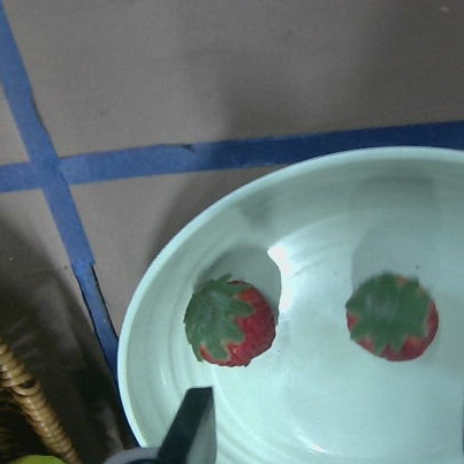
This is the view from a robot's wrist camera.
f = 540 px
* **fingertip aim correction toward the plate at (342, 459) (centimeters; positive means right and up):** [+0.6, -6.4]
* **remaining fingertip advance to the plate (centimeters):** 7.7
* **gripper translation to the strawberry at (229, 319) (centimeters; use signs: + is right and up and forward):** [-3.6, +1.9, +2.5]
